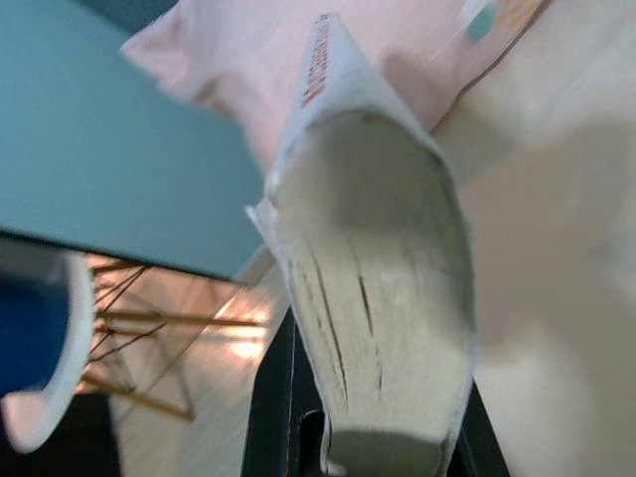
* **lens-to-point <534, 334> distance:** 20.5 centimeters
* **point <581, 196> depth from viewpoint:** 20.9 centimeters
* **point <239, 260> camera depth:** 100.4 centimeters
* **distance between point <405, 86> and point <239, 260>:** 78.4 centimeters
* **camera range to point <335, 376>:** 6.1 centimeters
* **point <405, 86> depth:** 28.3 centimeters
* **measured depth of point <71, 337>:** 86.1 centimeters
